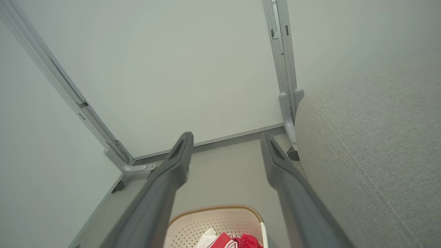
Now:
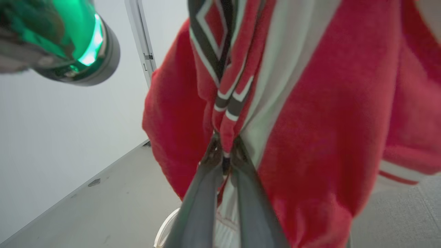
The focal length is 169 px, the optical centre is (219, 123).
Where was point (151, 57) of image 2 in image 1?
[86, 104]
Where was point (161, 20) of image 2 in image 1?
[80, 66]
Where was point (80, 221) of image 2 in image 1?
out of view
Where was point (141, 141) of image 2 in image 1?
[109, 188]
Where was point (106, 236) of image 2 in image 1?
out of view
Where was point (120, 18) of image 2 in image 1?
[35, 80]
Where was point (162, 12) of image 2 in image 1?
[78, 58]
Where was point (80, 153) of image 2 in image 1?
[44, 228]
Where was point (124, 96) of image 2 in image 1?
[70, 152]
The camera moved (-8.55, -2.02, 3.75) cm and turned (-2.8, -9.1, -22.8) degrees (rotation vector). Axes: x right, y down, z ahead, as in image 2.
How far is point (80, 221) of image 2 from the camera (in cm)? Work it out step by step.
Same point in image 1: out of view, so can't triangulate
Depth ≈ 62.4 cm
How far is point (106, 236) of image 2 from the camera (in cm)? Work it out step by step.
Same point in image 1: out of view, so can't triangulate
Depth ≈ 57.1 cm
